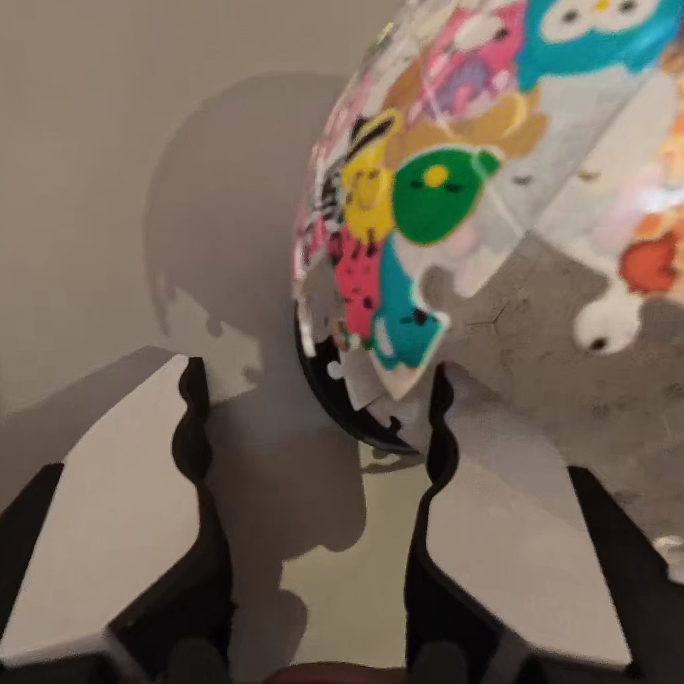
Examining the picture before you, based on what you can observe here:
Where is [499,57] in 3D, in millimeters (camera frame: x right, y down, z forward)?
(17, -32, 59)

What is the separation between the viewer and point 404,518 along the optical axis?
163 millimetres

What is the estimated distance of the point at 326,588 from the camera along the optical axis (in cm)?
14.9

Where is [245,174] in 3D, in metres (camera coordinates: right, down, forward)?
(-0.032, -0.051, 0.155)

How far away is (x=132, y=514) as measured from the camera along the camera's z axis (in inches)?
2.86

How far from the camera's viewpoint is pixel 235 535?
0.458 feet

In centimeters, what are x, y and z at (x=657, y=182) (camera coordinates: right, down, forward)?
(3.0, -1.4, 4.8)

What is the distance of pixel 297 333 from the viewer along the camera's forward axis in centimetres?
15.3

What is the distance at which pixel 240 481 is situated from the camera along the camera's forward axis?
0.467 feet

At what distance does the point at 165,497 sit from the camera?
0.250 feet

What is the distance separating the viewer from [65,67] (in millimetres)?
138

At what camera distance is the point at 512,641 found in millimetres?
58
